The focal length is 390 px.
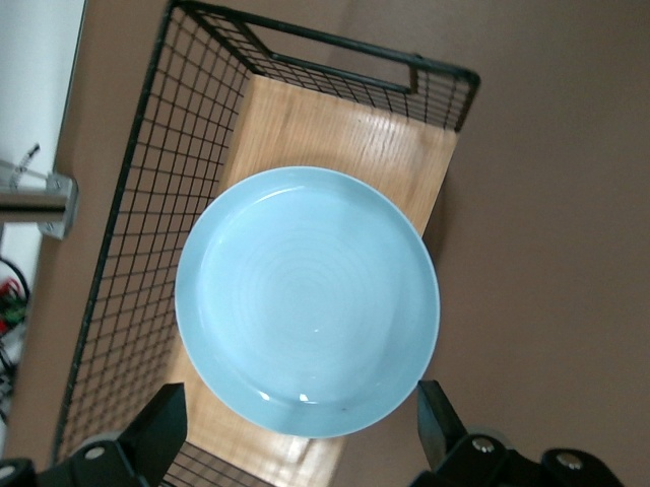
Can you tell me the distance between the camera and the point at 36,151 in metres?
0.514

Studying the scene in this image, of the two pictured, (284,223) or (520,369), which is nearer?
(284,223)

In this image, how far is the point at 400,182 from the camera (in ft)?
0.859

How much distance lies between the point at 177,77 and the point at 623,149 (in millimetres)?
484

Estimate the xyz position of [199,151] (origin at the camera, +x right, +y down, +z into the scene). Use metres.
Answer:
(-0.156, -0.114, 0.477)

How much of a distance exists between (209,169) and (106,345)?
9.48 inches

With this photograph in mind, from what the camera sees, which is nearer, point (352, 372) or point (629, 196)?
point (352, 372)

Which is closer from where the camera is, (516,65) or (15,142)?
(516,65)

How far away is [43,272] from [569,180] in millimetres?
649

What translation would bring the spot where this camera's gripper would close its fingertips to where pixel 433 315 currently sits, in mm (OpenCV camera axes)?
(75, -17, 75)

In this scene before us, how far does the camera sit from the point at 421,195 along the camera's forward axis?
259 mm

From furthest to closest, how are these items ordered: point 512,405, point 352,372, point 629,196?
point 512,405
point 629,196
point 352,372

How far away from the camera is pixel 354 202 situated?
255mm

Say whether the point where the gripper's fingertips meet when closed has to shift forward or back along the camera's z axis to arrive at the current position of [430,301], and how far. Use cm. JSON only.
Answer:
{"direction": "forward", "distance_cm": 7.7}

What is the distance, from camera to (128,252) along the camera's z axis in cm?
47.4

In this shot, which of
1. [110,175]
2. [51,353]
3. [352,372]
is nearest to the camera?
[352,372]

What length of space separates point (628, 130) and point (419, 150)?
0.832 ft

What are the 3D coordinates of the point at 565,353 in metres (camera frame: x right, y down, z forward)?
(0.239, 0.109, 0.392)

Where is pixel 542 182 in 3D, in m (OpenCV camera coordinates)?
(0.213, -0.063, 0.387)

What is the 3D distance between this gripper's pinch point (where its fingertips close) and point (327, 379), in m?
0.115

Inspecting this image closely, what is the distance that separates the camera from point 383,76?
41.5cm

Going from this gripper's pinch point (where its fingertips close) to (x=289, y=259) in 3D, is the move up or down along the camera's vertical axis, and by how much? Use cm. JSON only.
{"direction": "up", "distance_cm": 5.0}

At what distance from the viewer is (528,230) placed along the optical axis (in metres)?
0.393

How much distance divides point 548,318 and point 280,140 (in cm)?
31.7

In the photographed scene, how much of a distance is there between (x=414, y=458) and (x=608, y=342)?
0.771 ft

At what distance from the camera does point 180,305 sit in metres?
0.279

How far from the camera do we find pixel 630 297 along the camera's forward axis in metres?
0.376
